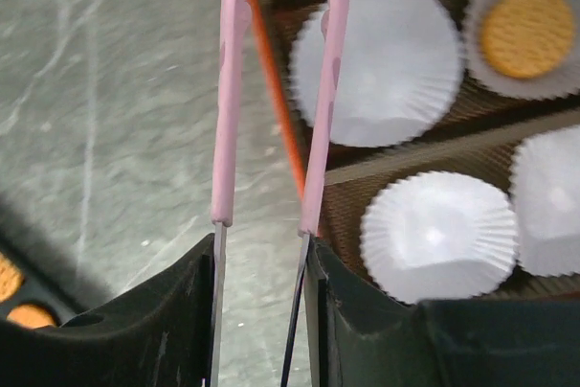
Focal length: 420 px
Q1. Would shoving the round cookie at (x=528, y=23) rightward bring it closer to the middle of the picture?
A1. no

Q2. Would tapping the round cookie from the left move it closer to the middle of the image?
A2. no

